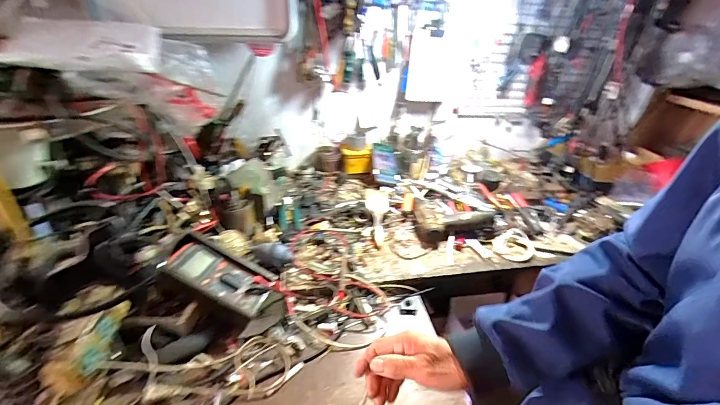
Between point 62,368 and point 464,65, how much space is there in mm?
1261

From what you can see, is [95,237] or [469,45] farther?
[469,45]

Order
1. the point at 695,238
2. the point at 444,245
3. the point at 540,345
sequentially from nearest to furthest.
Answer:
the point at 695,238 < the point at 540,345 < the point at 444,245

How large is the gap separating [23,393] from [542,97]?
58.04 inches

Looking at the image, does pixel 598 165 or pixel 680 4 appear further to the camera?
pixel 598 165

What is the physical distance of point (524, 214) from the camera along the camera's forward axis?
3.391ft

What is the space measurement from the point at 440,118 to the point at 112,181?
103.0 centimetres

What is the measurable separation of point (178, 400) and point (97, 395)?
12.1 centimetres

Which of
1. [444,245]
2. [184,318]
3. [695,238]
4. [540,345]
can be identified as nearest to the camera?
[695,238]

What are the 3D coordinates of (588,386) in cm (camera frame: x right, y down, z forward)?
(23.8, 19.2, 36.0)

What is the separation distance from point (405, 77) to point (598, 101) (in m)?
0.63

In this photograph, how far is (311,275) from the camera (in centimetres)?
74.1

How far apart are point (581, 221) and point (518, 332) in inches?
29.28

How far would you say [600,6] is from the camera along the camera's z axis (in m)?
1.03

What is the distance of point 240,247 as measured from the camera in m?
0.79

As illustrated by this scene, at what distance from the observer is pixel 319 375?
1.926 feet

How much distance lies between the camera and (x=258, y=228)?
0.90 meters

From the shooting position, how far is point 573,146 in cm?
123.4

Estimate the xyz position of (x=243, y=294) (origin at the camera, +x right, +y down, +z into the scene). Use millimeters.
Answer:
(-219, 174, 654)

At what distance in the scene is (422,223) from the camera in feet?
2.91

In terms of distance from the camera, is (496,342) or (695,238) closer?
(695,238)

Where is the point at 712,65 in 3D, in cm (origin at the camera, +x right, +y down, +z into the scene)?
(103.2, -40.2, 101.2)

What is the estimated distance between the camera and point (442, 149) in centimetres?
124.7
